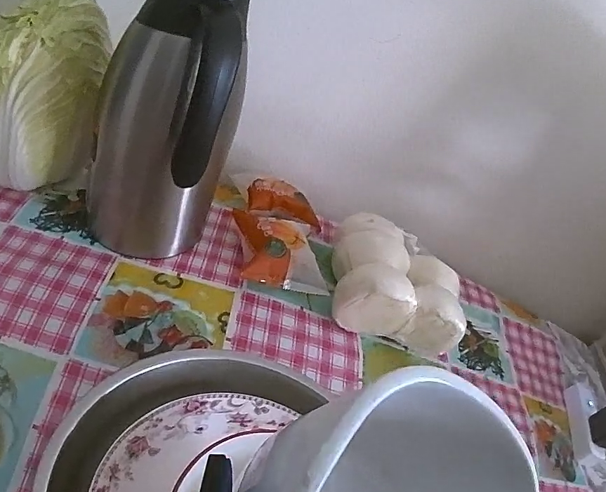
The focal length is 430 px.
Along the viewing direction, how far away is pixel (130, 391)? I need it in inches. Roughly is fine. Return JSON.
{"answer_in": 9}
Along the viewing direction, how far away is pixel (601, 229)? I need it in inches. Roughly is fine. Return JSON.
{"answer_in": 23}
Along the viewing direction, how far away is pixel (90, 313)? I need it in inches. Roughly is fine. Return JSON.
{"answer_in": 13}
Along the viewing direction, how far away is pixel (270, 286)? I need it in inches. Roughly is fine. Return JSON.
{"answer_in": 17}
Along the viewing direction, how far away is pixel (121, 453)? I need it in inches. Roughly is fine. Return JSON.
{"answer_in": 8}
